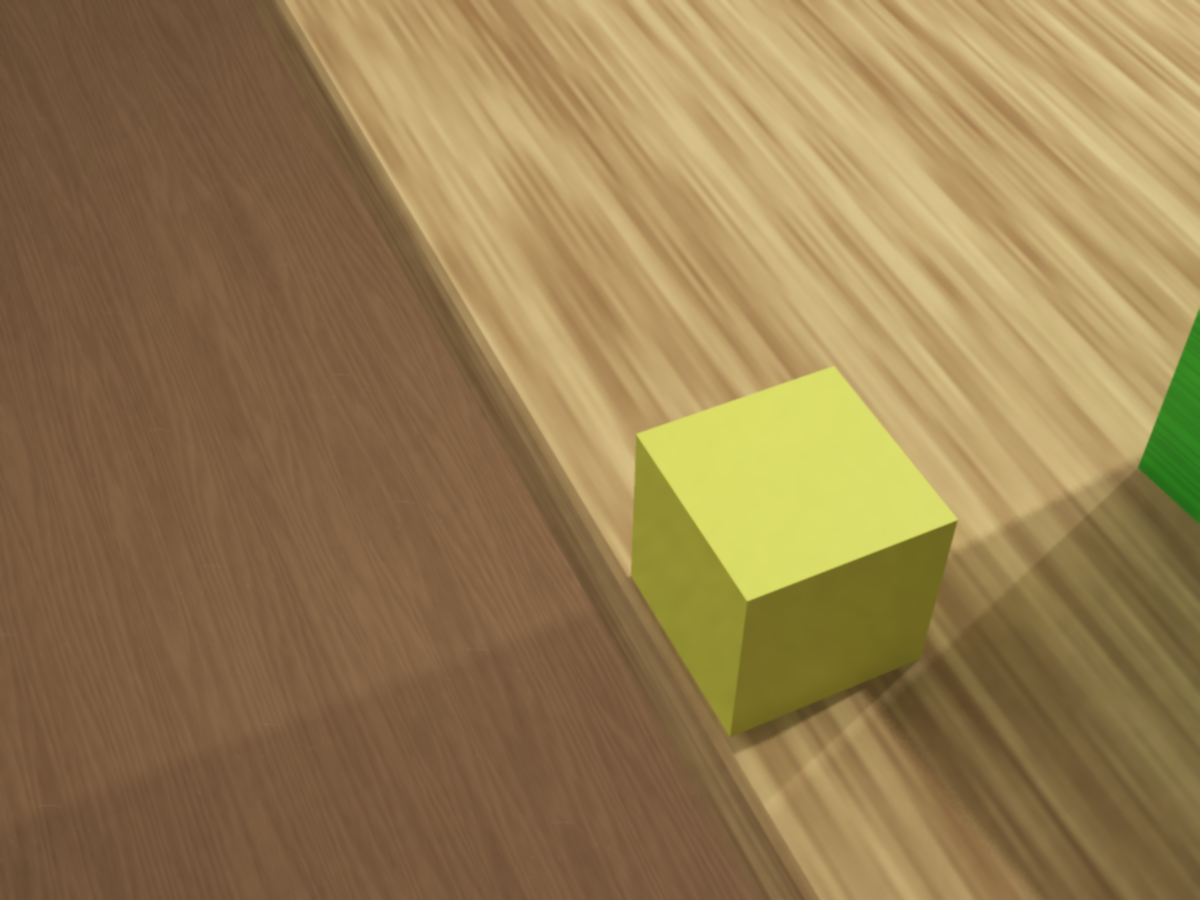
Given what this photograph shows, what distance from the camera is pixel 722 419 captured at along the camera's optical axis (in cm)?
33.8

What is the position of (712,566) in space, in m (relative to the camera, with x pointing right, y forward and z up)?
(0.022, 0.318, -0.023)

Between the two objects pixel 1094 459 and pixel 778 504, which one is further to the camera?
pixel 1094 459

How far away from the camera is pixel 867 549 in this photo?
0.32 m

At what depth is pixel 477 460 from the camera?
1575mm

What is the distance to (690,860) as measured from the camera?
1.29 m

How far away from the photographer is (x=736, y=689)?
328 mm

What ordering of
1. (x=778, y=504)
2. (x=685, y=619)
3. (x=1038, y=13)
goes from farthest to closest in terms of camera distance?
(x=1038, y=13) → (x=685, y=619) → (x=778, y=504)

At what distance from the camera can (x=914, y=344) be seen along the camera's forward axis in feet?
1.39

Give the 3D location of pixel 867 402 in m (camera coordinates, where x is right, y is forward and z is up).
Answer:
(0.068, 0.408, 0.012)

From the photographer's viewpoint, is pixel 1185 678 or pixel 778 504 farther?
pixel 1185 678

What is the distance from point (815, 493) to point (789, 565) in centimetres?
2.0

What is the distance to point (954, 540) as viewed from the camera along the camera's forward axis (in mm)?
378

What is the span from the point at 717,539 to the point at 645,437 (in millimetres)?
30

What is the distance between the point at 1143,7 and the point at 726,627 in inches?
12.51

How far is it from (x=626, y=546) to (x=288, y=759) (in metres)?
1.03

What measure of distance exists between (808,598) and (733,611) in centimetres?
1.5

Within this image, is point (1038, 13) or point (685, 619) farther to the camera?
point (1038, 13)

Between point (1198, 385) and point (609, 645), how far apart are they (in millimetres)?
1087

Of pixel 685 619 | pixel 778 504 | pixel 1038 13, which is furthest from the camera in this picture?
pixel 1038 13

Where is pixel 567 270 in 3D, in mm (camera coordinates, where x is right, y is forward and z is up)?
(-9, 441, 49)

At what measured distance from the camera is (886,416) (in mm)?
405

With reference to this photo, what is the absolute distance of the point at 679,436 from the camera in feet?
1.10
